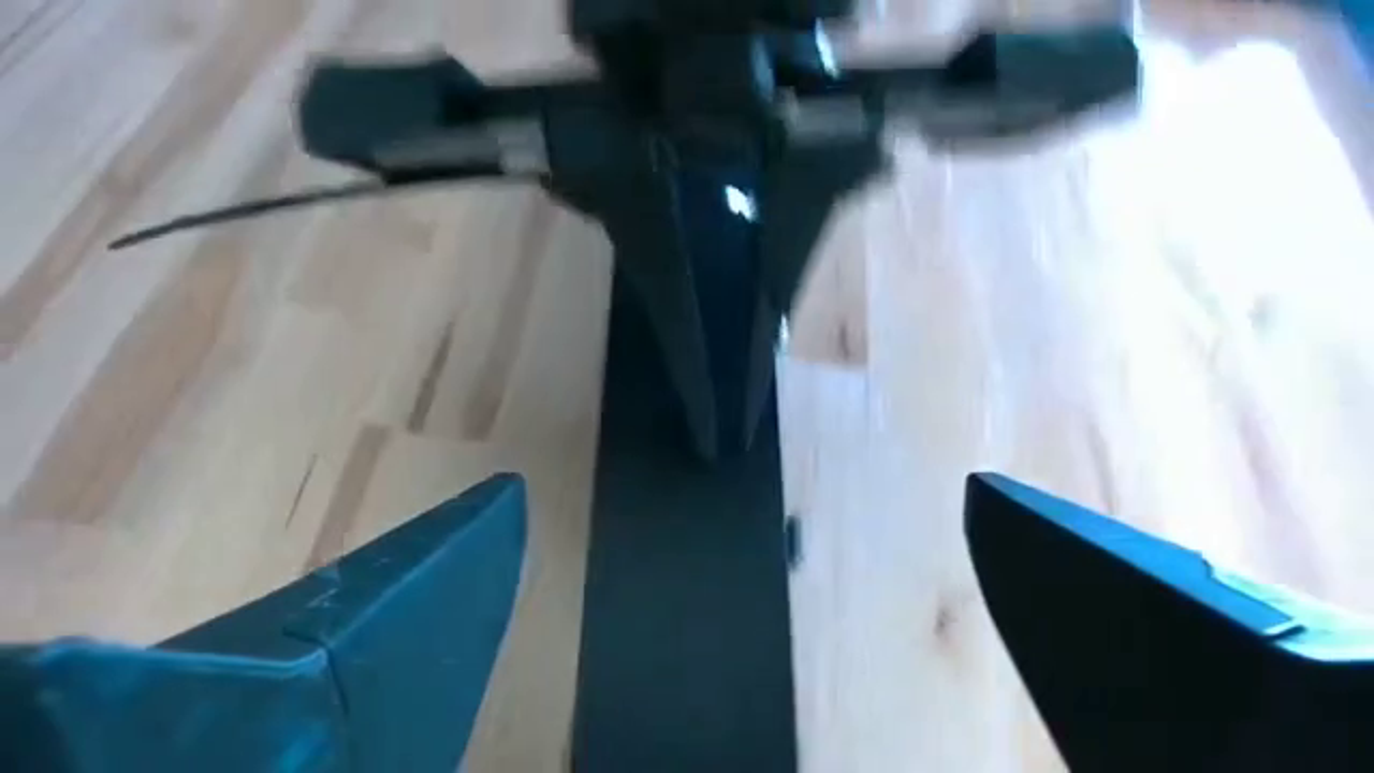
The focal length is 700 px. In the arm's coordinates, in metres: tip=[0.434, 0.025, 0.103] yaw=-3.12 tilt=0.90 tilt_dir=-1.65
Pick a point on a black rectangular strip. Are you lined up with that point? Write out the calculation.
Black rectangular strip: at (683, 666)
Where the gripper would land, going straight down: (682, 636)
Gap right in the image ≈ 0.000 m
Gap up in the image ≈ -0.008 m
Image right, in the arm's axes = (cos(yaw), sin(yaw)) = (cos(-3.12), sin(-3.12)) = (-1.000, -0.022)
Image up, in the arm's axes = (-sin(yaw), cos(yaw)) = (0.022, -1.000)
Move = gap right × image right + gap up × image up = 0.000 × (-1.000, -0.022) + (-0.008) × (0.022, -1.000) = (0.000, 0.008) m
Goal = tip + move = (0.434, 0.025) + (0.000, 0.008) = (0.434, 0.033) m
Length of the move = √(0.000² + 0.008²) = 0.008 m
Lined up (within 0.02 m)? 0.008 < 0.02, so yes
